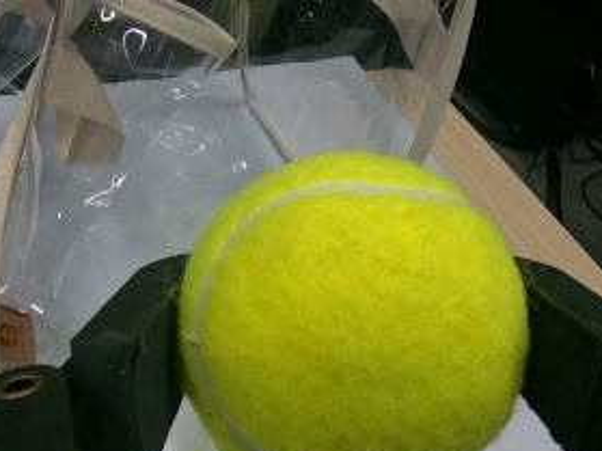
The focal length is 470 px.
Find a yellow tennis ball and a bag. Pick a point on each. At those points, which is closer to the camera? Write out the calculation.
Yellow tennis ball: pixel (352, 329), depth ≈ 7.0 cm
Bag: pixel (130, 162), depth ≈ 35.7 cm
Depths: 7.0 < 35.7
Closer: yellow tennis ball
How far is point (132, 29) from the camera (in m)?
0.240
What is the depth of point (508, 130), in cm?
159.4
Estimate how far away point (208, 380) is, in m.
0.078
